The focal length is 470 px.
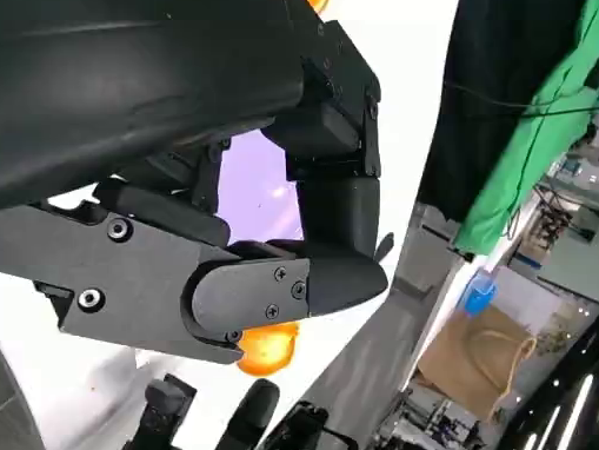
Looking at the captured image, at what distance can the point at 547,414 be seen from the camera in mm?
4760

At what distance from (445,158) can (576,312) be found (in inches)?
207.09

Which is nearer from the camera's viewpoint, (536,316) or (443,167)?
(443,167)

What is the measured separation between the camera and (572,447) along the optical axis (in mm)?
4133

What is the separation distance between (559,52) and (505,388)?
0.863 meters

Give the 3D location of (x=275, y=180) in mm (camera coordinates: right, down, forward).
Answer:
(-19, -35, 373)

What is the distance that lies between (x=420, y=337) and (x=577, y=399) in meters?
4.205

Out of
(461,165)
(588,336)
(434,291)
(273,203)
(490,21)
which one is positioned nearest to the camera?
(273,203)

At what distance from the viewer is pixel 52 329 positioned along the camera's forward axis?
0.855 ft

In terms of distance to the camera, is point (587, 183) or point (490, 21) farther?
point (587, 183)

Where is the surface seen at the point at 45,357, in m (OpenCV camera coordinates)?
(-0.145, 0.076, 0.266)

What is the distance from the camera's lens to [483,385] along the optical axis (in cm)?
121.0

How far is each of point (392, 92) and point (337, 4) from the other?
160 millimetres

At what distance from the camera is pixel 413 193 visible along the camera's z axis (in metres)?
0.700

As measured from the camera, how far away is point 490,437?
190.03 inches

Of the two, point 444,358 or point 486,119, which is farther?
point 444,358

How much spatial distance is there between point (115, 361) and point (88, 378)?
2.0 centimetres

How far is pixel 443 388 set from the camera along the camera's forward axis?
4.228 feet

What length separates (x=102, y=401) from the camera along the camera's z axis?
1.078 feet

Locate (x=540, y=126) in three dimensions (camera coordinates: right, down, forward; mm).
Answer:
(409, -167, 773)

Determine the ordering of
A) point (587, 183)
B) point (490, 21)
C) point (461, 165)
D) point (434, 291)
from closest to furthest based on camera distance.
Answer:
point (490, 21), point (461, 165), point (434, 291), point (587, 183)

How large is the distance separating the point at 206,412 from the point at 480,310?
39.97 inches

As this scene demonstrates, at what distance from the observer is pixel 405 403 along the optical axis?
488.7 centimetres
